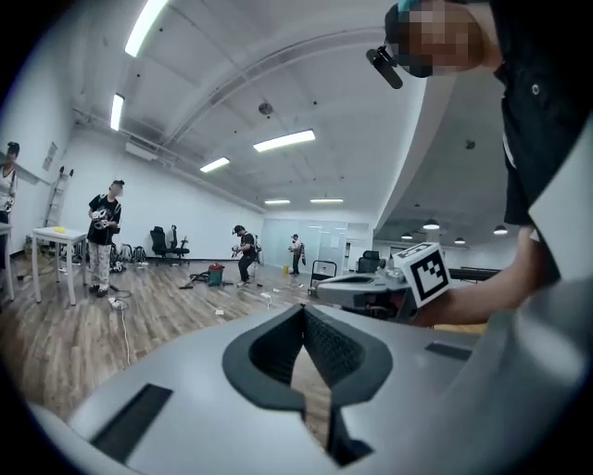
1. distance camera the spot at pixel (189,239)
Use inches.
about 167.5 in
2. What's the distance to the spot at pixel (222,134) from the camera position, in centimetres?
about 292.1 cm
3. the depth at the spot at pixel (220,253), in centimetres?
about 546.1 cm
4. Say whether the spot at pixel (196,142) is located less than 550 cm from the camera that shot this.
yes
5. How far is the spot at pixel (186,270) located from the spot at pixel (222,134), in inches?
about 150.8 in
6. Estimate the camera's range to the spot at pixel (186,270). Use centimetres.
about 322.6 cm
